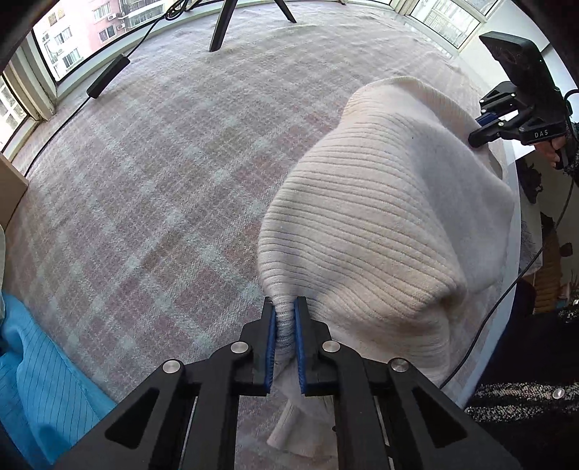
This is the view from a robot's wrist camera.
I'd like to know the distance between the pink-and-grey plaid cloth at x=152, y=187 and the spot at x=292, y=250. Answer in a sentence.
The vector from the pink-and-grey plaid cloth at x=152, y=187 to the spot at x=292, y=250 has a length of 0.132 meters.
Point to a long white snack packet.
I can't see the long white snack packet here.
how far apart the spot at x=229, y=332 and the cream ribbed sweater at x=379, y=216
Answer in a sentence.
The direct distance between the spot at x=229, y=332 and the cream ribbed sweater at x=379, y=216 works out to 0.123 meters.
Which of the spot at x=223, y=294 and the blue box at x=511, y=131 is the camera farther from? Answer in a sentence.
This image doesn't seem to have a blue box in it.
